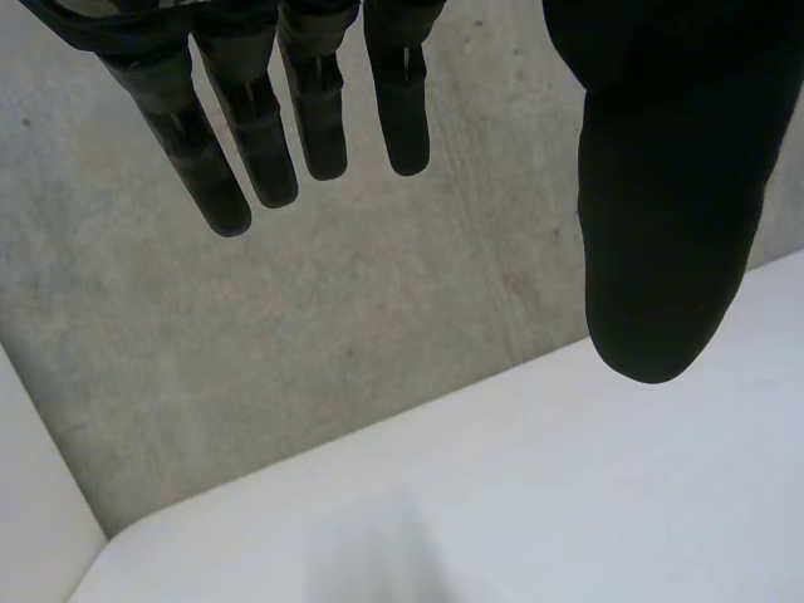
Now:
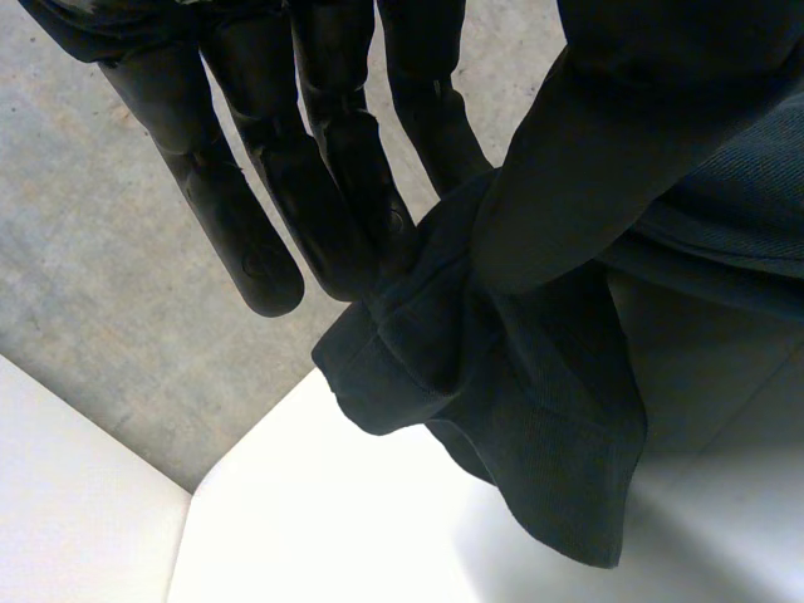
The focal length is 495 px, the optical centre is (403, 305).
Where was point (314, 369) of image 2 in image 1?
[299, 455]
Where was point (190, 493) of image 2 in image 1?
[107, 538]
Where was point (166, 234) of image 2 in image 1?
[211, 255]
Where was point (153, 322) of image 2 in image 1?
[156, 338]
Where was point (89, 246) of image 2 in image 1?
[128, 236]
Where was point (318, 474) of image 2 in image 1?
out of view
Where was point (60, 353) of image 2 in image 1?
[45, 332]
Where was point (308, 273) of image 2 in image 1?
[338, 351]
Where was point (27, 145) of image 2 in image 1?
[116, 115]
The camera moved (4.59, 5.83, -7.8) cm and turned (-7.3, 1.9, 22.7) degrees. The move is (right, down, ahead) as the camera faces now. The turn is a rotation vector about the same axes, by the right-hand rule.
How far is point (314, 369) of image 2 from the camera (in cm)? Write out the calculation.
Match in image 1: (299, 455)
Lens distortion: small
With the camera's turn undone = (299, 455) rotated by (7.3, -1.9, -22.7) degrees = (338, 421)
Shift in y = 421 - 369 = 52 px
Pixels from centre = 421 - 305 = 116 px
Depth = (focal length * move down - pixels from centre * move ahead) / shift = (495 * 5.83 - 116 * (-7.8)) / 52 = (2885.85 - (-904.8)) / 52 = 3790.65 / 52 = 72.9 cm
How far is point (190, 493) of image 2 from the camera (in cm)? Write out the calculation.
Match in image 1: (107, 538)
Lens distortion: small
With the camera's turn undone = (107, 538) rotated by (7.3, -1.9, -22.7) degrees = (201, 562)
Shift in y = 562 - 493 = 69 px
Pixels from centre = 562 - 305 = 257 px
Depth = (focal length * move down - pixels from centre * move ahead) / shift = (495 * 5.83 - 257 * (-7.8)) / 69 = (2885.85 - (-2004.6)) / 69 = 4890.45 / 69 = 70.9 cm
